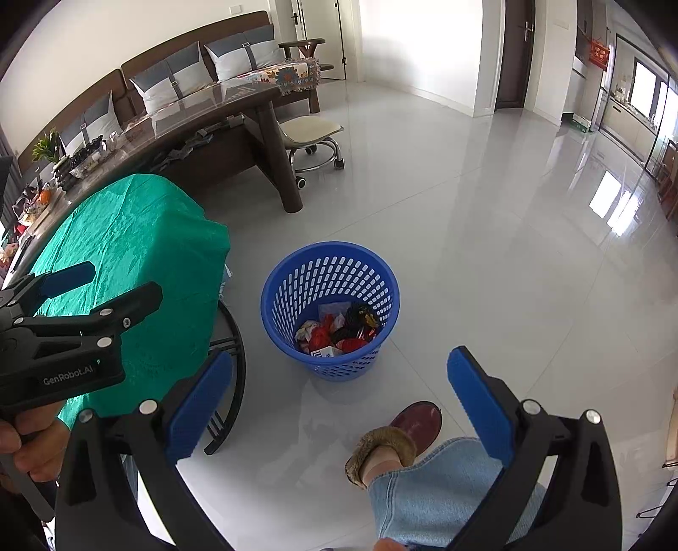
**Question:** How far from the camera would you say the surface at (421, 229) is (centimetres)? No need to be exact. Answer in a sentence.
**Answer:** The surface at (421, 229) appears at a camera distance of 88 cm.

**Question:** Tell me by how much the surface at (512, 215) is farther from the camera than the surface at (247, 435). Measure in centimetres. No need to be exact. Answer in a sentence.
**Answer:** From the camera, the surface at (512, 215) is more distant than the surface at (247, 435) by 36 cm.

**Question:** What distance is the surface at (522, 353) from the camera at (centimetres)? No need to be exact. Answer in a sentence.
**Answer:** The surface at (522, 353) appears at a camera distance of 59 cm.

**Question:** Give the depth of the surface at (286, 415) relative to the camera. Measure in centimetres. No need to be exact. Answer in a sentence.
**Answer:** From where the picture was taken, the surface at (286, 415) is about 57 cm away.

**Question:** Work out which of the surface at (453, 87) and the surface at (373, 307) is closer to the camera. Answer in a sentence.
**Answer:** Of the surface at (453, 87) and the surface at (373, 307), the shallower in depth is the surface at (373, 307).

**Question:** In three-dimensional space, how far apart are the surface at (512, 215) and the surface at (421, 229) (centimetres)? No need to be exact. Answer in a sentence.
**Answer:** The actual distance between the surface at (512, 215) and the surface at (421, 229) is close to 45 cm.

